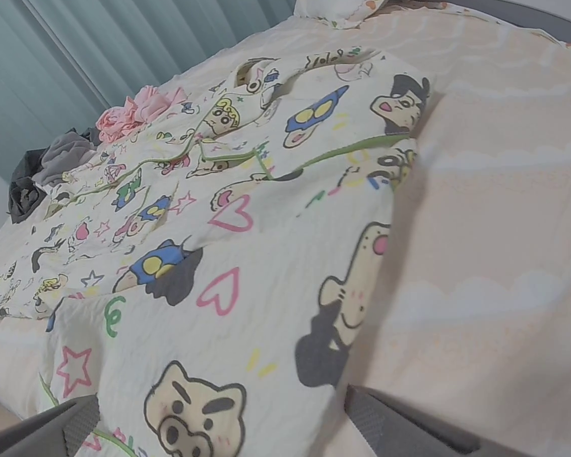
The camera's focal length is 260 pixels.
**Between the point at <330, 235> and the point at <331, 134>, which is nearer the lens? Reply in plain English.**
Looking at the point at <331, 134> and the point at <330, 235>, the camera sits closer to the point at <330, 235>.

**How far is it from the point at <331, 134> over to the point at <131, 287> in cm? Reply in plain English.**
The straight-line distance between the point at <331, 134> and the point at <131, 287> is 14.4 cm.

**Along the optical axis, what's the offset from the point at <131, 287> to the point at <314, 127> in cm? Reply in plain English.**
How much farther the point at <314, 127> is than the point at <131, 287> from the camera: 3.7 cm.

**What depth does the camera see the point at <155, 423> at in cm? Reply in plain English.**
From where the picture was taken, the point at <155, 423> is about 7.8 cm away.

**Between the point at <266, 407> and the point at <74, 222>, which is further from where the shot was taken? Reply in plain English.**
Of the point at <74, 222> and the point at <266, 407>, the one sitting further away is the point at <74, 222>.

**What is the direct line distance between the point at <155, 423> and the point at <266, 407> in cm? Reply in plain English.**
The real-world distance between the point at <155, 423> and the point at <266, 407> is approximately 5.0 cm.

